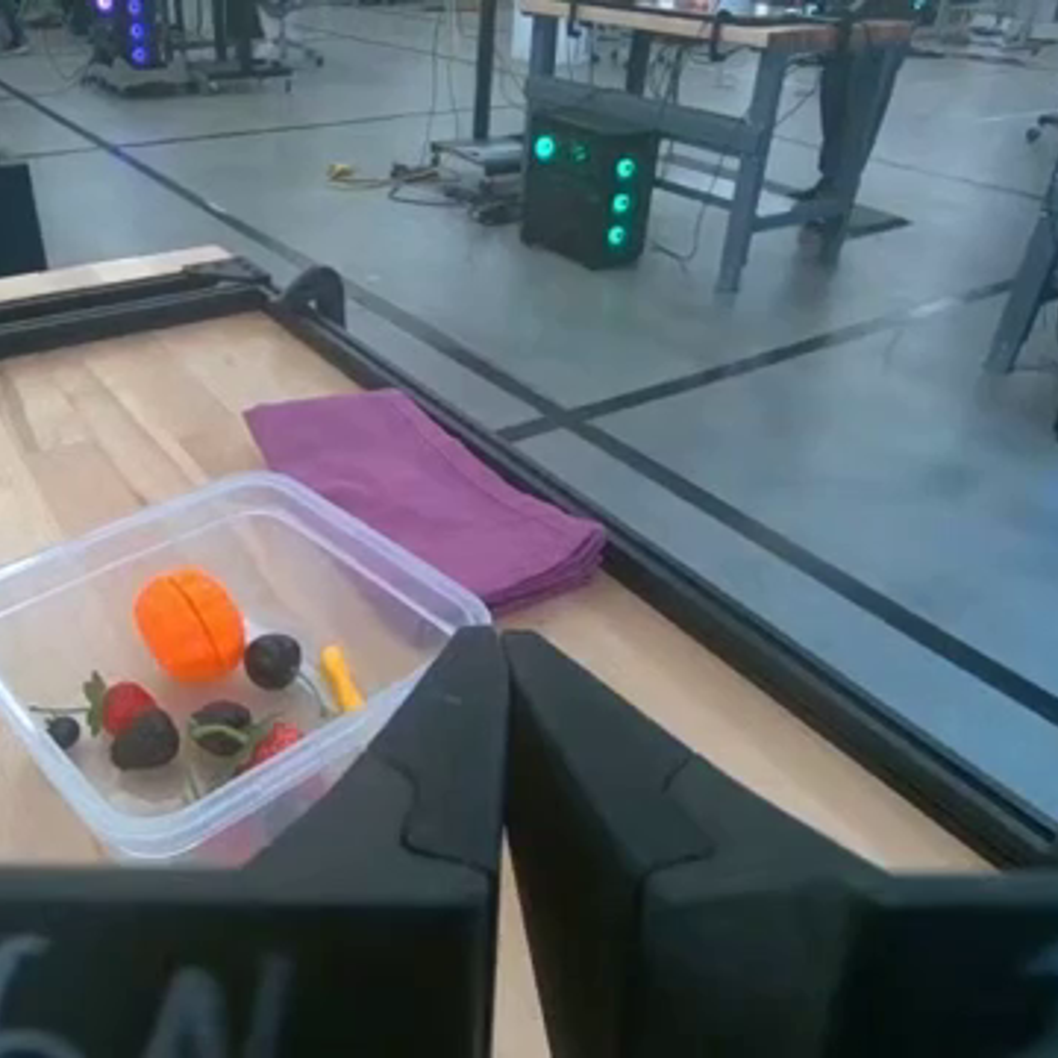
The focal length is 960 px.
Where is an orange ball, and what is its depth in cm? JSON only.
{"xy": [189, 621], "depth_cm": 41.1}
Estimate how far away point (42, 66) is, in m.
6.113
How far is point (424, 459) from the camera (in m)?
0.585
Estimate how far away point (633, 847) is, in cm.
6.1
